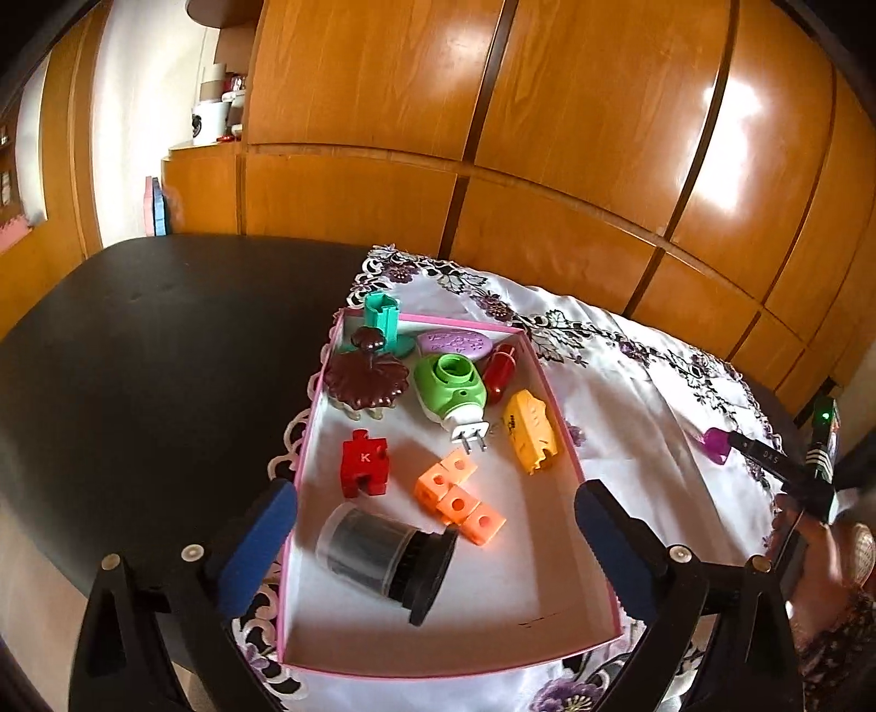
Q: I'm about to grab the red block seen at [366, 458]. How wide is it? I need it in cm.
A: 3.2cm.
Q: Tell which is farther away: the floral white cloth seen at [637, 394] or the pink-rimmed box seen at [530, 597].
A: The floral white cloth.
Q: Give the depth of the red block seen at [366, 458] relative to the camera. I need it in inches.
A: 8.5in.
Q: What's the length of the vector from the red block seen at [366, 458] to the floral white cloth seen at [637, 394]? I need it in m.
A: 0.340m.
